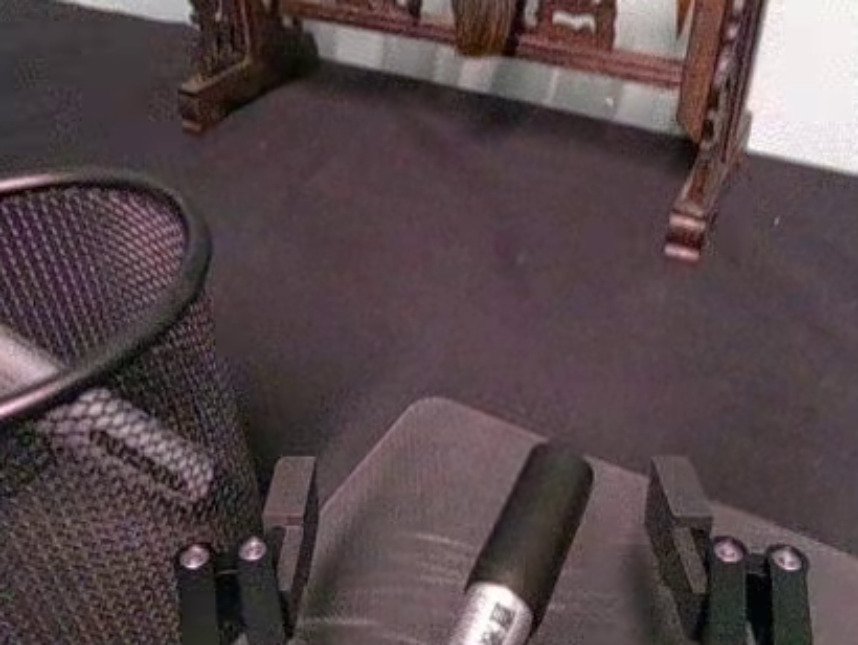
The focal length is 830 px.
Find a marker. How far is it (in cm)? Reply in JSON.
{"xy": [513, 539], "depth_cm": 20.0}
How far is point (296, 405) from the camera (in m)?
0.26
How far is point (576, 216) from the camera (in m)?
0.35
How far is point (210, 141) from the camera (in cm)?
41.4
